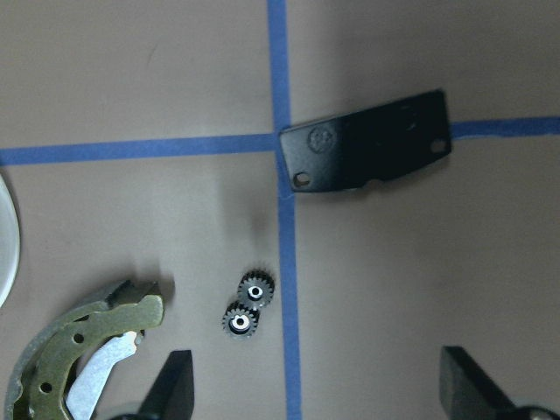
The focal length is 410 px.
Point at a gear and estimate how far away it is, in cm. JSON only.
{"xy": [255, 290], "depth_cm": 24.3}
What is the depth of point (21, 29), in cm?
22.1
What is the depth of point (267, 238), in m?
0.241
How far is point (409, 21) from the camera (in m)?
0.212
